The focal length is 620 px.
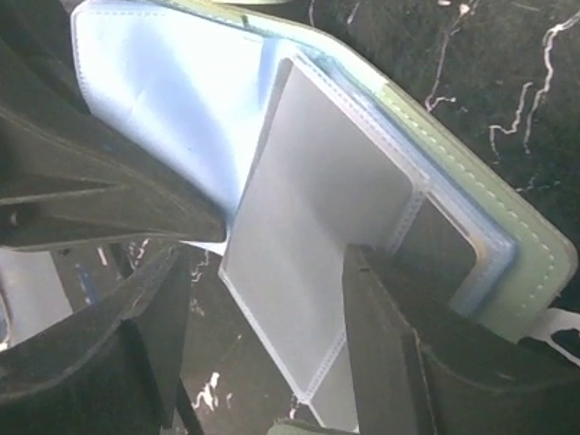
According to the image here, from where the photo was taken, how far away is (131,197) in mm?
192

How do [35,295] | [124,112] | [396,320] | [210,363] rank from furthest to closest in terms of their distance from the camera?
[35,295]
[210,363]
[124,112]
[396,320]

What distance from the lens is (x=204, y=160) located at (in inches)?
7.40

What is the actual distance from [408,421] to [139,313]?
4.3cm

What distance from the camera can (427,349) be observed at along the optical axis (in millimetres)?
82

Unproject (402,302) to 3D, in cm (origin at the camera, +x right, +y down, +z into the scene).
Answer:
(1.8, 1.4, 10.2)

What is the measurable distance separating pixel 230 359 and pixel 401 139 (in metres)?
0.146

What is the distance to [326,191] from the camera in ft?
0.524

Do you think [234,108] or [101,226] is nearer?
[234,108]

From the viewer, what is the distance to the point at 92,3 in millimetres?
163

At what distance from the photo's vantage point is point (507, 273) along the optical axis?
12.8 cm

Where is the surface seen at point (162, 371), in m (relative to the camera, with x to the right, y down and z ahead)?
(-0.024, 0.028, 0.117)

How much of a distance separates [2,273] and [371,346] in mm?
749

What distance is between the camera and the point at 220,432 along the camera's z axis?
0.924 feet

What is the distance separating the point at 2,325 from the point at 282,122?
74.7 centimetres

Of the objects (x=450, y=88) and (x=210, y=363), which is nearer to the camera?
(x=450, y=88)

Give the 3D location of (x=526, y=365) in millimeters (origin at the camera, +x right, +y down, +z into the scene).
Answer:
(28, 17, 76)

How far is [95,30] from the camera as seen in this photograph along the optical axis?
16.6 cm

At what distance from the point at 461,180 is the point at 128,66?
97 millimetres

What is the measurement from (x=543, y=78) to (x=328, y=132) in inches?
2.14

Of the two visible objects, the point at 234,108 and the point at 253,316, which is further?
the point at 253,316

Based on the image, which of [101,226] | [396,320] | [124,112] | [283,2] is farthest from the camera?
[101,226]

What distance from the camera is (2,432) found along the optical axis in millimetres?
49
